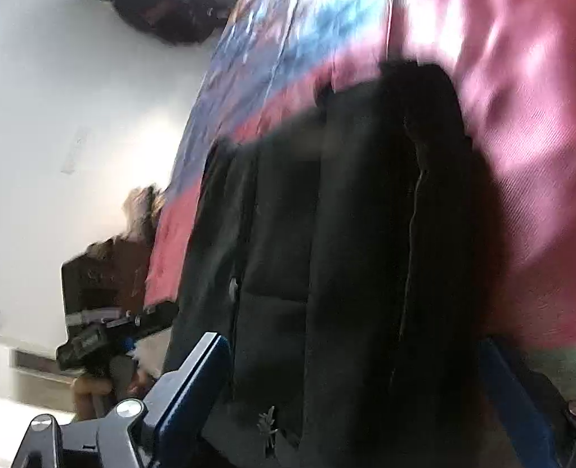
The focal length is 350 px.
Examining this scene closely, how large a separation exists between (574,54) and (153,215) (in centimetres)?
192.5

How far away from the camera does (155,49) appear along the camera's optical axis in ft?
7.865

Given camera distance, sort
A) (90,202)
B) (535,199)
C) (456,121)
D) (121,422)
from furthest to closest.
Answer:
(90,202), (456,121), (535,199), (121,422)

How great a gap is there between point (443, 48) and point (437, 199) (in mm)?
113

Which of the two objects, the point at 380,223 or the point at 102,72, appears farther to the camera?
the point at 102,72

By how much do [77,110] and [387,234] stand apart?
8.879 feet

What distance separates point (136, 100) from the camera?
229.4 cm

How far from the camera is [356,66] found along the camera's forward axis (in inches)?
9.75

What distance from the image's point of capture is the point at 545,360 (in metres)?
0.092

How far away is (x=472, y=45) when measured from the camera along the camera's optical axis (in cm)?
14.6

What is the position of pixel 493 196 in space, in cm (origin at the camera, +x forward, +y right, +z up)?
(12.5, 8.5, 1.6)

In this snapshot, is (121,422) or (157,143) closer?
(121,422)

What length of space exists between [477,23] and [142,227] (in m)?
1.860

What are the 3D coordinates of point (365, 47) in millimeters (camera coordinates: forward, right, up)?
(243, 56, 151)

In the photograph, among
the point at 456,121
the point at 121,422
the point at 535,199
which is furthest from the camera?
the point at 456,121

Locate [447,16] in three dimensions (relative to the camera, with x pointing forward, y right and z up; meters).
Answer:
(0.168, 0.093, 0.139)

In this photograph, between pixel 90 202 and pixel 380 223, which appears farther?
pixel 90 202

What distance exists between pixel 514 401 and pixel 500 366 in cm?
1.3

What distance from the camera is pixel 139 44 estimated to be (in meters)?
2.339

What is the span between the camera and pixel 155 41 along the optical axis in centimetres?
240.0

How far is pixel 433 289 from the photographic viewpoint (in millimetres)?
117

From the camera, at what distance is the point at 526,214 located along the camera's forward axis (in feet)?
0.361

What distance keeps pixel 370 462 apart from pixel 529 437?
2.64 inches
